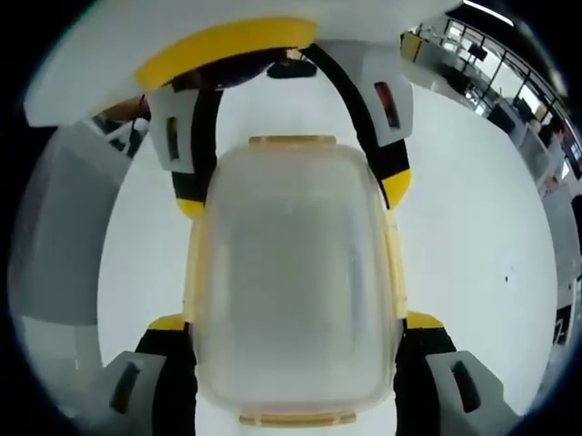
Estimate the distance from the camera to the surface at (306,125).
(A) 70.7 centimetres
(B) 40.6 centimetres
(C) 123.1 centimetres
(D) 23.3 centimetres
D
Where along the depth axis is the surface at (395,176), counting from the camera?
(A) 9.8 centimetres
(B) 15.6 centimetres
(C) 6.1 centimetres
(D) 3.9 centimetres
A
What's the distance from my viewpoint to the surface at (404,200)?
(A) 19.0 centimetres
(B) 34.5 centimetres
A
Which is farther away in this picture, the surface at (419,102) or the surface at (161,167)?
(A) the surface at (161,167)
(B) the surface at (419,102)
B
What is the Euclidean distance between the surface at (306,125) and the surface at (419,102)?
(A) 51.3 centimetres
(B) 29.9 centimetres
(C) 87.9 centimetres
(D) 150.6 centimetres
B
camera to the surface at (151,224) distance pls
(A) 4.9 centimetres
(B) 17.8 centimetres
(C) 34.1 centimetres
(D) 9.3 centimetres
B
